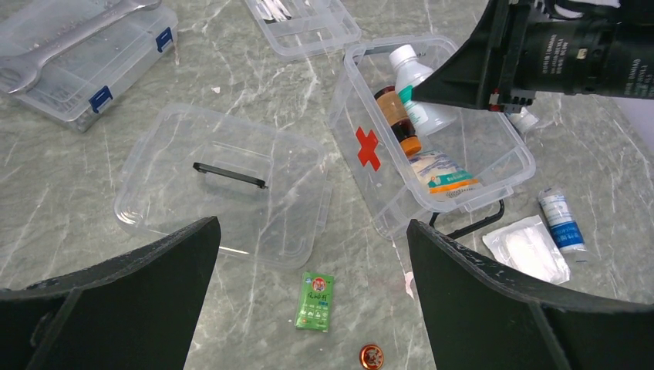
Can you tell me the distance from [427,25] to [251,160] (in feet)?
1.493

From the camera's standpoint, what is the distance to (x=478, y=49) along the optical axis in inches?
11.85

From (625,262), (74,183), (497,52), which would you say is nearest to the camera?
(497,52)

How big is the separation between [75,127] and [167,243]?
35.9 cm

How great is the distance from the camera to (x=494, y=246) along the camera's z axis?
448 millimetres

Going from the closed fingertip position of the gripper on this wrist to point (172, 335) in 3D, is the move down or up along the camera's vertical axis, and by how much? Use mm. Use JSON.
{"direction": "down", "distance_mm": 30}

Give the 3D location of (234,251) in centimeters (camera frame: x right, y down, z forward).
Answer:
(-10.2, 7.2, 37.3)

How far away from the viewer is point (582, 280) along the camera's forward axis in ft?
1.545

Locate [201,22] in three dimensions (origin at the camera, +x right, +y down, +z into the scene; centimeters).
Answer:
(-18.9, -25.0, 50.2)

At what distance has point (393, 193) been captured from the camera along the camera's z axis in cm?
36.3

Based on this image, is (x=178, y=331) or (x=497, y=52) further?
(x=497, y=52)

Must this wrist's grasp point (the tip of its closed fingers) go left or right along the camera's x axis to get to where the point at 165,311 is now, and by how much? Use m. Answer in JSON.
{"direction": "left", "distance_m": 0.043}

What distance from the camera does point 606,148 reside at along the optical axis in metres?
0.611

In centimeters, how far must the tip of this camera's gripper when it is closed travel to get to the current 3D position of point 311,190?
27.9

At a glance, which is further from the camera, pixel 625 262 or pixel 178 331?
pixel 625 262

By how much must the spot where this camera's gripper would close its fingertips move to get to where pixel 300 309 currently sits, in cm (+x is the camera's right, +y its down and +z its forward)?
(-2.1, 11.1, 20.1)

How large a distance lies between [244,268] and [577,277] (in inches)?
18.18

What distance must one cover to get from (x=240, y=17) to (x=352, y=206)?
0.354 m

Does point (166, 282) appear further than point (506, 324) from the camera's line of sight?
Yes

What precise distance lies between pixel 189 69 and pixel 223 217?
0.224m

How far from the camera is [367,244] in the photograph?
1.361 ft

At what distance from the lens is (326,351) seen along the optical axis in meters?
0.352

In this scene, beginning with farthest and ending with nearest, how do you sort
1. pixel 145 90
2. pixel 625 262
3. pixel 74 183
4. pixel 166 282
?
1. pixel 625 262
2. pixel 145 90
3. pixel 74 183
4. pixel 166 282

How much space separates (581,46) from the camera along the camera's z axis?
0.813 ft

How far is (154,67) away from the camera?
44.9cm

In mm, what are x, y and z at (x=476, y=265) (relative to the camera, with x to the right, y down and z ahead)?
(42, 22, 92)

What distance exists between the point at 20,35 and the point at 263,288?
1.298ft
